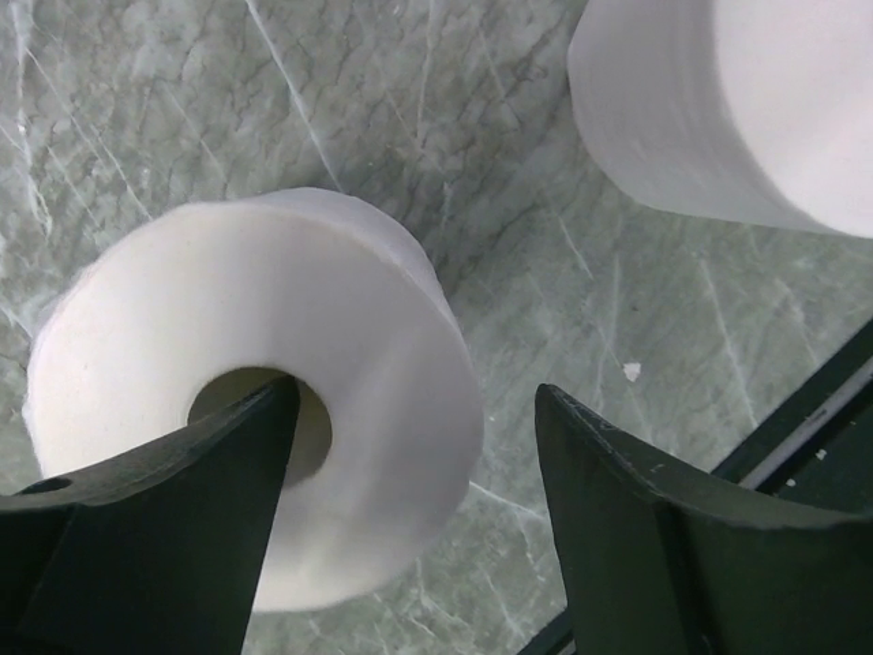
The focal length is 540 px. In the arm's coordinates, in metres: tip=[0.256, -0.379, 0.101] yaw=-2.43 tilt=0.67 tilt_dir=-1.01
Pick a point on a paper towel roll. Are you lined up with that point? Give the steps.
Paper towel roll: at (302, 283)
Going straight down, the gripper lands at: (413, 394)
Offset right in the picture ≈ -0.027 m
Offset up in the picture ≈ 0.034 m
Picture right, in the arm's axes = (cos(yaw), sin(yaw)) = (cos(-2.43), sin(-2.43)) = (-0.757, -0.653)
Picture up, in the arm's axes = (-sin(yaw), cos(yaw)) = (0.653, -0.757)
Move = offset right × picture right + offset up × picture up = -0.027 × (-0.757, -0.653) + 0.034 × (0.653, -0.757) = (0.043, -0.008) m
Goal = tip + move = (0.256, -0.379) + (0.043, -0.008) = (0.299, -0.387) m
Distance to move = √(0.043² + (-0.008)²) = 0.044 m
Lined up (within 0.02 m)? 0.044 ≥ 0.02, so no
